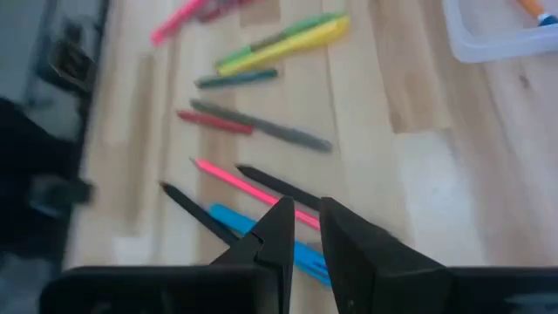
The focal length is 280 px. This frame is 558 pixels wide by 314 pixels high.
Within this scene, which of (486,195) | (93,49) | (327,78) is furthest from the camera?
(93,49)

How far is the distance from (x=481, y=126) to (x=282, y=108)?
0.162 metres

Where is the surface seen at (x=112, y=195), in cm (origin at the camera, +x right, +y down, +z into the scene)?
(-17.0, 3.7, 28.7)

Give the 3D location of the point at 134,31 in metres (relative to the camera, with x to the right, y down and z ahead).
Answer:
(-0.181, -0.159, 0.351)

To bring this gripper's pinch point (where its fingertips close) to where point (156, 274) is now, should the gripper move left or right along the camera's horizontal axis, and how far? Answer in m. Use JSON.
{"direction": "left", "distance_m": 0.026}

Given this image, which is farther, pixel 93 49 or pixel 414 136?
pixel 93 49

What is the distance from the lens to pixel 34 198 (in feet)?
0.927

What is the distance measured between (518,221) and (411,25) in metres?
0.182

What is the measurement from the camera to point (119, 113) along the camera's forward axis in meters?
0.317

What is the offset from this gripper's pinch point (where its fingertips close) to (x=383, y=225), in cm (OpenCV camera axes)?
(6.8, 3.2, 10.5)

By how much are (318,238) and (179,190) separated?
136 millimetres

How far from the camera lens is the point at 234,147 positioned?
0.267 metres

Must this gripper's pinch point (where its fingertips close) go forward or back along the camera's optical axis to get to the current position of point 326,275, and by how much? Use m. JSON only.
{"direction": "forward", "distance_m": 0.098}

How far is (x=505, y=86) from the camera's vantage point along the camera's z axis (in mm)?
220

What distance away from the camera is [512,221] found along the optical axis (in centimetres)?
19.4

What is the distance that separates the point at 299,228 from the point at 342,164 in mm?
64

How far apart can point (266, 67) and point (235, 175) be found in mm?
113

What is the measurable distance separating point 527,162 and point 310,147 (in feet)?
0.518

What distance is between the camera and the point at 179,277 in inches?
1.37

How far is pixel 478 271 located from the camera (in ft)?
0.115

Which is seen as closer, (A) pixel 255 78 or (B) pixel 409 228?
(B) pixel 409 228

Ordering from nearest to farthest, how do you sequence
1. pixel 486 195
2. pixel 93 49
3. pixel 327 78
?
pixel 486 195 < pixel 327 78 < pixel 93 49

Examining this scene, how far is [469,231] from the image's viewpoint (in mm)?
198

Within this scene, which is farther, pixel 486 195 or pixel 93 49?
pixel 93 49

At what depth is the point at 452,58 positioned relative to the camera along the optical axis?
0.779ft

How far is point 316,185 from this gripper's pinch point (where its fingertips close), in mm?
128

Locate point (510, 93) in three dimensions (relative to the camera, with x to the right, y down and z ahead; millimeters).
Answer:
(179, -51, 217)
